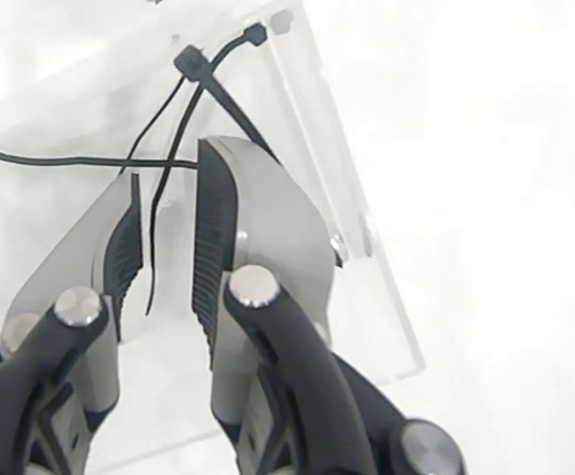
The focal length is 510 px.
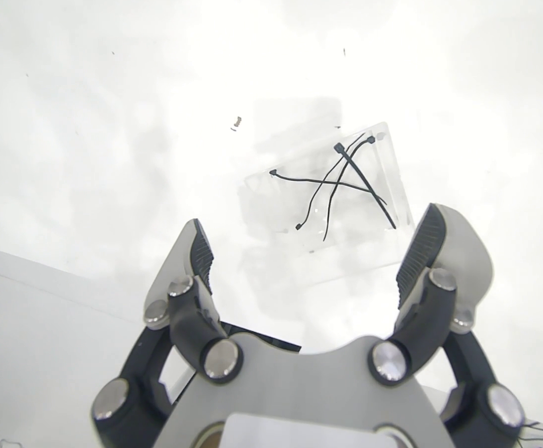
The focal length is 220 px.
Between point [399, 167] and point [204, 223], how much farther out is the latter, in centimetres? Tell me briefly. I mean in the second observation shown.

Point [204, 223] is farther by 6.9 cm.

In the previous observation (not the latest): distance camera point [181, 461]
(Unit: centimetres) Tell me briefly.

21.0 cm from the camera.

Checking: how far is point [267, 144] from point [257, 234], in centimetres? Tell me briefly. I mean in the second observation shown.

Looks like 8.3 cm.

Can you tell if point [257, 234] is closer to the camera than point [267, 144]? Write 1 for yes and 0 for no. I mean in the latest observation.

0

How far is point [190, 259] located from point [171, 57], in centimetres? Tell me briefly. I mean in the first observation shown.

Somewhere around 6.3 cm.

